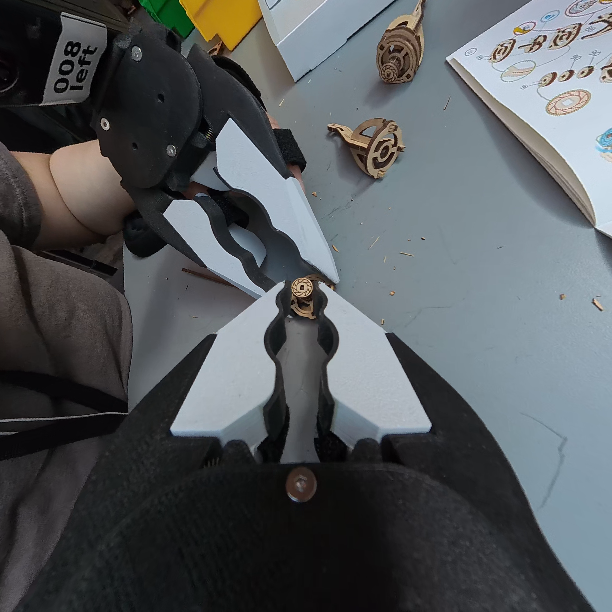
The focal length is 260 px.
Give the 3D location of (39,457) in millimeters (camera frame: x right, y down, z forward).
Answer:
(-175, 100, 169)

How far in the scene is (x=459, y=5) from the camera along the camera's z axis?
185mm

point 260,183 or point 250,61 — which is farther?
point 250,61

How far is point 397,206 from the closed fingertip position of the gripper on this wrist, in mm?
79

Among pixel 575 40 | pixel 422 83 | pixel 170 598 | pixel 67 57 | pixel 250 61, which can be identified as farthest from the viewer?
pixel 250 61

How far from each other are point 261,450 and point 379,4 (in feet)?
1.187

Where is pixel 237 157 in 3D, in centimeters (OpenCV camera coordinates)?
(-3.6, -7.8, 13.5)

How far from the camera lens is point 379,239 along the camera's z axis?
16.3 centimetres

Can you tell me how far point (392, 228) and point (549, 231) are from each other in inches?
2.89

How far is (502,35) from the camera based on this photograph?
15.9 cm

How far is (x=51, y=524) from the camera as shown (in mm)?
159

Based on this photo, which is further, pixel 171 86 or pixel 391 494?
pixel 171 86

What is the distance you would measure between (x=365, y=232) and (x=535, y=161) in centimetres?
9.1

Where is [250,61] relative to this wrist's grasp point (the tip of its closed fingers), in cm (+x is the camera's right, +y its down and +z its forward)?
(-6.7, -29.2, 16.7)

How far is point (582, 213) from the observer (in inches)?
4.60

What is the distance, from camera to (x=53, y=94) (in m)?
0.114

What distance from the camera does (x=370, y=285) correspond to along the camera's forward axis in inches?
6.15

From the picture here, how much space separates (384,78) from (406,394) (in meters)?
0.221

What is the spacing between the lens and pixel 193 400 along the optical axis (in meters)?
0.071

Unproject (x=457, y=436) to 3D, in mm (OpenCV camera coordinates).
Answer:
(37, 32, 62)

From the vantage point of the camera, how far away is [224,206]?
183mm

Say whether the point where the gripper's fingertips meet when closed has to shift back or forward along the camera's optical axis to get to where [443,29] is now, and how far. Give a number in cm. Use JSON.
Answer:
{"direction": "forward", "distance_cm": 3.4}

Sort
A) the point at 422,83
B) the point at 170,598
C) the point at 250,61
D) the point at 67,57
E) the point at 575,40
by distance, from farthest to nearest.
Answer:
1. the point at 250,61
2. the point at 422,83
3. the point at 575,40
4. the point at 67,57
5. the point at 170,598

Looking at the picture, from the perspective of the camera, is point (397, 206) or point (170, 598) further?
point (397, 206)

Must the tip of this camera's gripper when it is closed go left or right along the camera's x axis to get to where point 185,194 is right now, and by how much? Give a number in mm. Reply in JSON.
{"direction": "left", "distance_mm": 77}

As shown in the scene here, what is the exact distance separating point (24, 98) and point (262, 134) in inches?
3.73

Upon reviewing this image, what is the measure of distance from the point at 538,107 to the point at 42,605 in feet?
0.760
